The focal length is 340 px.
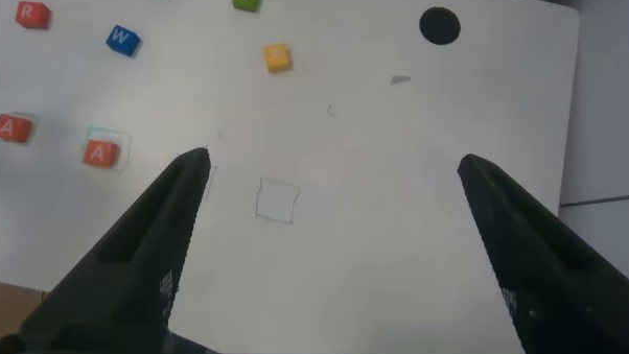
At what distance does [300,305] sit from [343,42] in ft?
1.159

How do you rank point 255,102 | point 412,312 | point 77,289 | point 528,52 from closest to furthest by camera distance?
point 77,289 < point 412,312 < point 255,102 < point 528,52

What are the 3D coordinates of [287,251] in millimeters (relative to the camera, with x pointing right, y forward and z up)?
(-33, 421, -92)

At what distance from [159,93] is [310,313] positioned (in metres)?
0.343

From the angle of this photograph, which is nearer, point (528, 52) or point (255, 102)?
point (255, 102)

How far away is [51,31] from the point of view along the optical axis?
44.9 centimetres

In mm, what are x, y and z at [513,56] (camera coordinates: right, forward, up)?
(282, 483, 170)

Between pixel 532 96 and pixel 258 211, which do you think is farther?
pixel 532 96

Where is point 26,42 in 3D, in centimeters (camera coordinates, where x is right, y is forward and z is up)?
(-38.8, 44.4, 18.1)

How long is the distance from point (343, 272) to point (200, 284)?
0.575 ft

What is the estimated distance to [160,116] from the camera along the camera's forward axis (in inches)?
17.26

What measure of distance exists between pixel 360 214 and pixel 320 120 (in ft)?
0.440

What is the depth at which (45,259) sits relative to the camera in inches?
15.76

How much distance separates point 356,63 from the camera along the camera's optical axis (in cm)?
46.8

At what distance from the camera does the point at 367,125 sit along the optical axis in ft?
1.489

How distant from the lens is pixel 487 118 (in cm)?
46.5

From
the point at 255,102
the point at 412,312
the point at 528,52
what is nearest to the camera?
the point at 412,312

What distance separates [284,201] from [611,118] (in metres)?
0.415

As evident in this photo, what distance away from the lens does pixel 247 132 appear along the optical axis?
1.452 feet

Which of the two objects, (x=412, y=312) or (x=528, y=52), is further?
(x=528, y=52)

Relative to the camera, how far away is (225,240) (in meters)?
0.418

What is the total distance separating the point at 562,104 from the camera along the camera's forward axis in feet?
1.557

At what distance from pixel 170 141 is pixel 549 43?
54.6 centimetres
